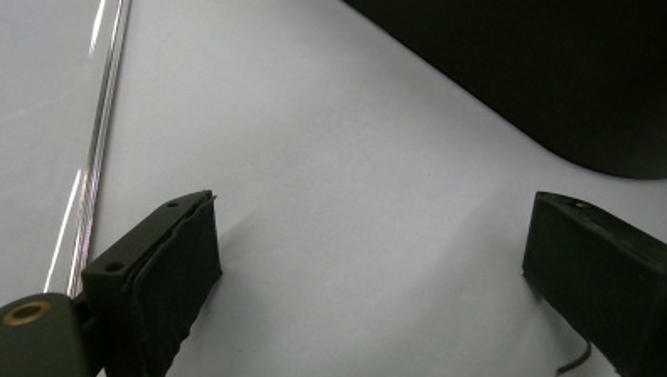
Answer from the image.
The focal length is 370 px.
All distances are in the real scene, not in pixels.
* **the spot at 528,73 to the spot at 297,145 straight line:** 71 mm.
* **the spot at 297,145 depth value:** 119 mm.
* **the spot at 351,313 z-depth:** 94 mm.
